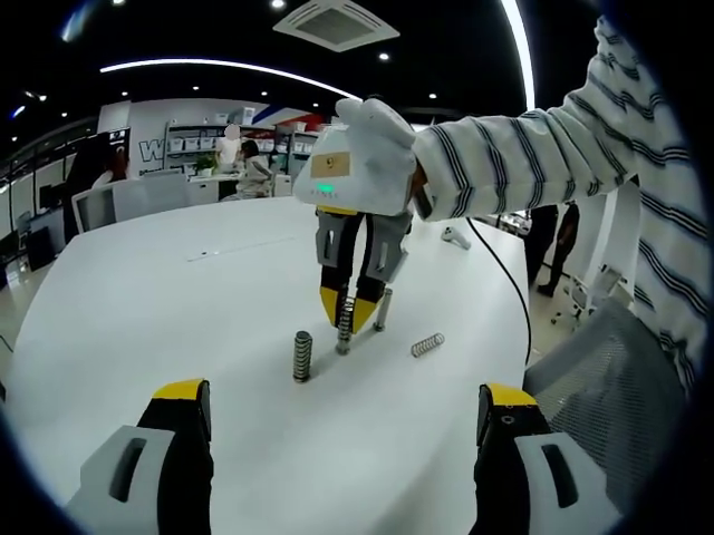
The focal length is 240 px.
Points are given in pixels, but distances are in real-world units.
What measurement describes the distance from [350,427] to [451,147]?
0.264 m

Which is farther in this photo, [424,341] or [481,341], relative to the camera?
[481,341]

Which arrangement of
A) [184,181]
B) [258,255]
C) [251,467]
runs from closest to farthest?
[251,467] < [258,255] < [184,181]

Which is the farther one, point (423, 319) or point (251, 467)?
point (423, 319)

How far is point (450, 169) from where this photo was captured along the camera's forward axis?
0.602 ft

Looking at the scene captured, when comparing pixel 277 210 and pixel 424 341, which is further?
pixel 277 210

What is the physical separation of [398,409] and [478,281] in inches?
16.90

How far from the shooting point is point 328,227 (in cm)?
20.9

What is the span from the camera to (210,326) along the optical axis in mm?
254

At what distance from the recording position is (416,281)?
464 millimetres

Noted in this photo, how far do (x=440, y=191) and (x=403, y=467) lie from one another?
242 millimetres

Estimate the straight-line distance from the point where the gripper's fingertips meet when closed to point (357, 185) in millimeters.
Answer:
112

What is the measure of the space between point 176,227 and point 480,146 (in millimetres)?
768

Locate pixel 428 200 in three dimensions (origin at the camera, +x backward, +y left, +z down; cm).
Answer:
(-20.7, -7.4, -7.4)

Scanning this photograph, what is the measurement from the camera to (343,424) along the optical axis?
0.579 ft

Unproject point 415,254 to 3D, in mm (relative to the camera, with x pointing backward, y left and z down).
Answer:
(-615, -173, -61)

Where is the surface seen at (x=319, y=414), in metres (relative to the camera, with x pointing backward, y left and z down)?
(-0.183, 0.028, 0.121)

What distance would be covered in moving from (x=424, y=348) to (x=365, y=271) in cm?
13.6

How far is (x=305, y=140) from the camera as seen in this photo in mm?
4977

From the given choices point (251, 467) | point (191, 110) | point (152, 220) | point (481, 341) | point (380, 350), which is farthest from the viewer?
point (191, 110)

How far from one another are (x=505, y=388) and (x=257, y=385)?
0.205 metres

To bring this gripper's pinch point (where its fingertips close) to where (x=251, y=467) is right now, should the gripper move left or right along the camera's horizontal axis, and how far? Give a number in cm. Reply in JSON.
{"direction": "left", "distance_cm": 7.9}

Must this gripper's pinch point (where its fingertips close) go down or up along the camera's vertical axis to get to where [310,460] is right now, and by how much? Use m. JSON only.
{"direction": "down", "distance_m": 0.083}

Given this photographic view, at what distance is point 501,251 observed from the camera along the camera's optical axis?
0.875m

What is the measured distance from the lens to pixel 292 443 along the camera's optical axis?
152mm

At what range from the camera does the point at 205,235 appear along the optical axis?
529 mm

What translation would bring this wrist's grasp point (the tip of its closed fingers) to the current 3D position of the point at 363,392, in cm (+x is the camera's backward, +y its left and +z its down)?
(-9.6, -0.8, 5.5)
